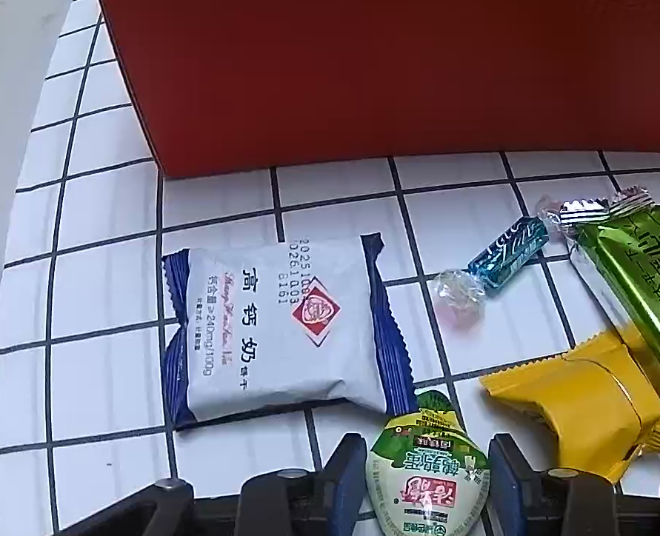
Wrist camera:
- What depth would a depth sensor at the camera report for point x=509, y=65?
- Maybe 17.6 cm.
- Guess how far point x=181, y=138 is from the lens.
- The camera is 20.0 cm from point x=181, y=138.
- What's the range from the camera to point x=307, y=181?
- 21.8 cm or so.
